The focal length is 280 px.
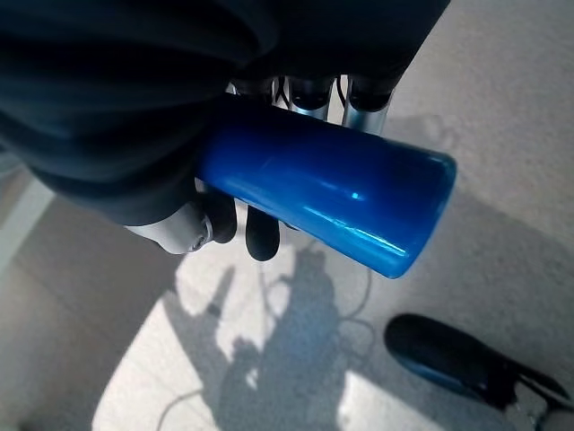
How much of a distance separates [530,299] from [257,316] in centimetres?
43.4

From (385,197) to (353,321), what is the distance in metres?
0.44

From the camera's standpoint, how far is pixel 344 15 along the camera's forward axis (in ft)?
0.20

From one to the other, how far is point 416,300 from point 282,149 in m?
0.47

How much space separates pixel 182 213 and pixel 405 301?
46.4 centimetres

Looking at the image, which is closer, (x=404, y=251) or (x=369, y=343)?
(x=404, y=251)

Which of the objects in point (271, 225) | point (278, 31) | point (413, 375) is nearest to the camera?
point (278, 31)

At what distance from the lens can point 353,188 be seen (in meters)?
0.07

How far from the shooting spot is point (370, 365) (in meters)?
0.46

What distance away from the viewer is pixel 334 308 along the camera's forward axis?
47.8 centimetres

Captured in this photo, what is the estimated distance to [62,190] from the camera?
0.229 ft

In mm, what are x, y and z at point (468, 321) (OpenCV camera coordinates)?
(306, 145, 445)

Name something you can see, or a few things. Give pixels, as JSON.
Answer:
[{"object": "blue grip", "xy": [333, 202]}]

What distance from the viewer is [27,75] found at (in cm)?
4.1

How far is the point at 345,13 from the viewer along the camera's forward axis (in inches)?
2.39

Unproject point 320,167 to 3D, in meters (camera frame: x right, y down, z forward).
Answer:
(0.013, -0.017, 0.078)

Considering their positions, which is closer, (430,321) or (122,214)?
(122,214)

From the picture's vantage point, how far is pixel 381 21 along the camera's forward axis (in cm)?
6.3
